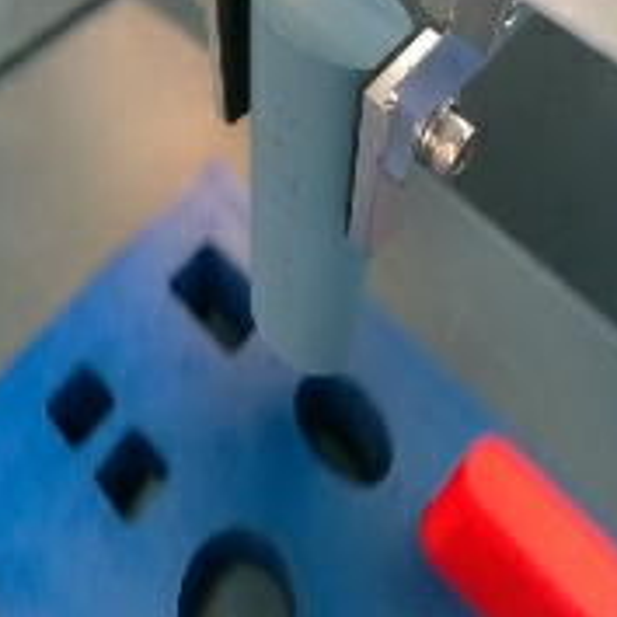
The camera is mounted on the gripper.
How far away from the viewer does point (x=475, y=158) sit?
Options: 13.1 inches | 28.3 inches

13.1 inches

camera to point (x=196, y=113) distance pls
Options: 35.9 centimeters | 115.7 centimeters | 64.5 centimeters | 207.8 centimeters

35.9 centimeters

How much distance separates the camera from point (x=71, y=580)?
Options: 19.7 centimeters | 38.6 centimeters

19.7 centimeters

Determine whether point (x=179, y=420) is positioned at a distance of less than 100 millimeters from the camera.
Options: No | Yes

No

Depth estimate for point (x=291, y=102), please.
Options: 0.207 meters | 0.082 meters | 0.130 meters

0.130 meters

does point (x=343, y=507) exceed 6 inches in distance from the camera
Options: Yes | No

Yes

